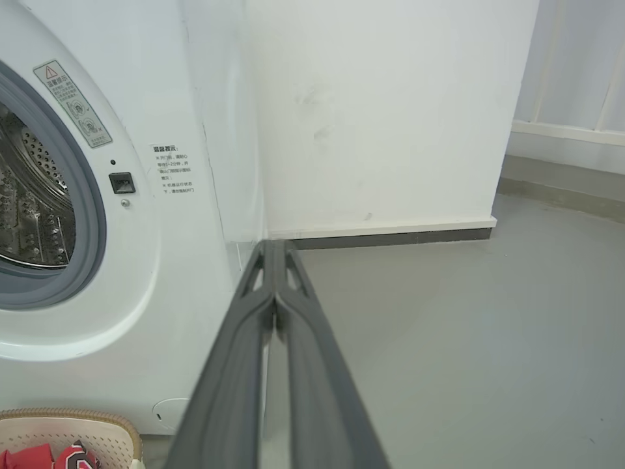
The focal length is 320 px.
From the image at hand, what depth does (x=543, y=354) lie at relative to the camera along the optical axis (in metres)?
0.710

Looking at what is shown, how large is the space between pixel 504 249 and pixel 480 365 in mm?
478

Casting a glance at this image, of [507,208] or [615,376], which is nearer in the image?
[615,376]

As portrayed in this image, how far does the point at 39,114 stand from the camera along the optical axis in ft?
0.883

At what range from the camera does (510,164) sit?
1.475 m

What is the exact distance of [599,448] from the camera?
1.778 feet

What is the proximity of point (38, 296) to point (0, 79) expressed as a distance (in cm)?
27.2

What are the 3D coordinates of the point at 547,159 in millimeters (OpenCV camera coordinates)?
(995, -319, 1478)

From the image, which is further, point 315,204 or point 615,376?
point 315,204

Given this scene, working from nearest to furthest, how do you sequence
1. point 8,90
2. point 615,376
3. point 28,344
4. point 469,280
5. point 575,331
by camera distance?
1. point 8,90
2. point 28,344
3. point 615,376
4. point 575,331
5. point 469,280

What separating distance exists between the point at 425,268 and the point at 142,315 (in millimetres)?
802

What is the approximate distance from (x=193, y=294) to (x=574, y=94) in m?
1.544

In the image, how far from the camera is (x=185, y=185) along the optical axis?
0.985 feet

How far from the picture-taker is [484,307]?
838mm

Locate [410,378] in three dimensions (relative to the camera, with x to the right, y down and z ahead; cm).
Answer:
(19.1, 28.5, 66.5)

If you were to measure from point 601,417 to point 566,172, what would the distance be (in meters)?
1.108

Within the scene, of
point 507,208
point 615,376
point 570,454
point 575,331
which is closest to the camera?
point 570,454

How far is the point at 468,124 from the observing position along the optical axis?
92.0cm

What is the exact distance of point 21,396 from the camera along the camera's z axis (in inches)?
18.15

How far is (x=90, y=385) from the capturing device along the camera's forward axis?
1.477 ft

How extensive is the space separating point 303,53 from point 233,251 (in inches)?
25.33

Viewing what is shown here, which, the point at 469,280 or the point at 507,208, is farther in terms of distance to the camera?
the point at 507,208

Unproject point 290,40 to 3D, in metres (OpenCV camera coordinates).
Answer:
(-0.056, -0.481, 0.785)
